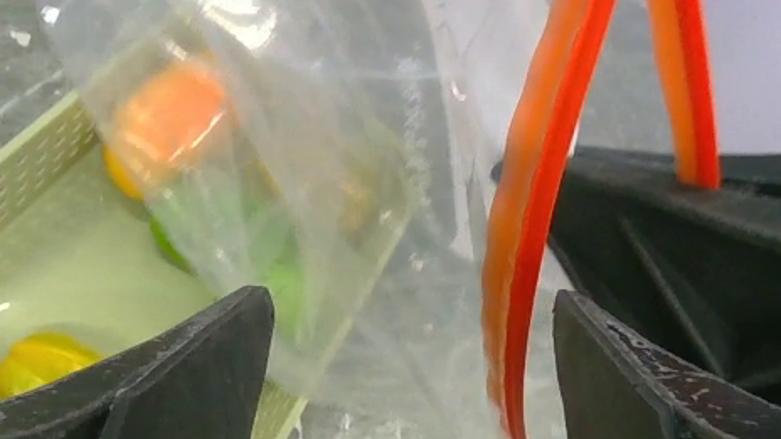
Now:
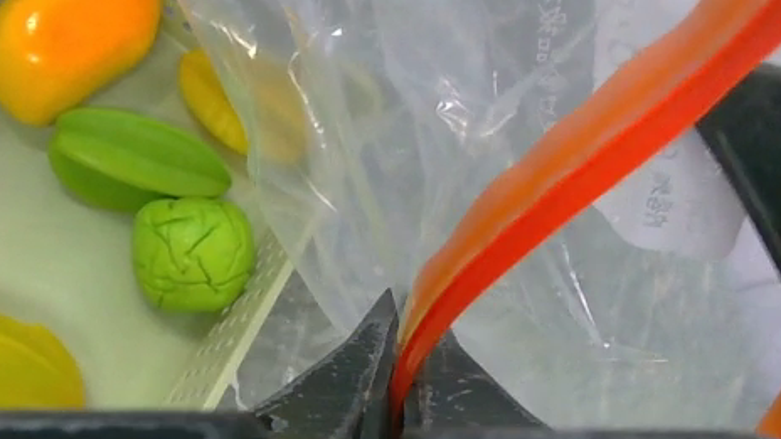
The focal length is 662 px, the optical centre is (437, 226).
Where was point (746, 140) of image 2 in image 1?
moved
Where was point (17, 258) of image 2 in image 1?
[121, 310]
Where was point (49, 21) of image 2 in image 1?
[155, 114]
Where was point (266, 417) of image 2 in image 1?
on the gripper
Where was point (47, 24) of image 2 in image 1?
[154, 117]
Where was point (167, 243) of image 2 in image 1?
hidden
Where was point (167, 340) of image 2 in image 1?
hidden
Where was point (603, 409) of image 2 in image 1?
out of view
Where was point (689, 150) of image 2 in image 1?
hidden
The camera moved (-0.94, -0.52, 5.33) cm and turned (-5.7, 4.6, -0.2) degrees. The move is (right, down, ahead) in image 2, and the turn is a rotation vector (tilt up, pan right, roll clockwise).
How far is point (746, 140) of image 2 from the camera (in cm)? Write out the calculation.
Match in image 1: it moved, so can't triangulate
Estimated depth ~ 14.0 cm
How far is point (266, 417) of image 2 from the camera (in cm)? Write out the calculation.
Match in image 1: it moves with the camera, so can't triangulate
Estimated depth ~ 7.8 cm
